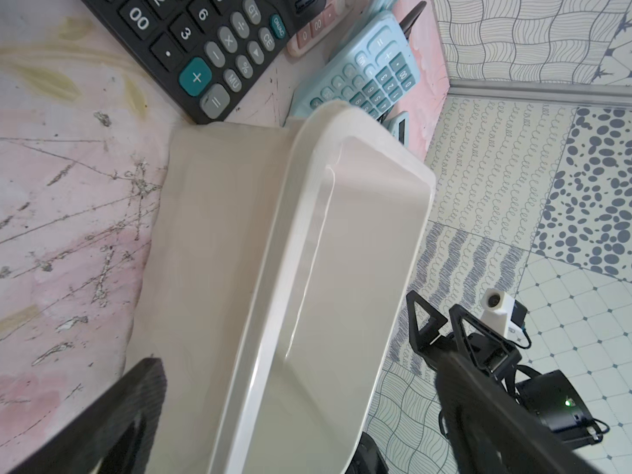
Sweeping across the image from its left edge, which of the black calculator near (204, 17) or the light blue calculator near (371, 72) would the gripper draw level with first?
the black calculator

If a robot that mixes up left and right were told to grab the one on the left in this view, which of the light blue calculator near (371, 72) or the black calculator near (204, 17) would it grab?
the light blue calculator

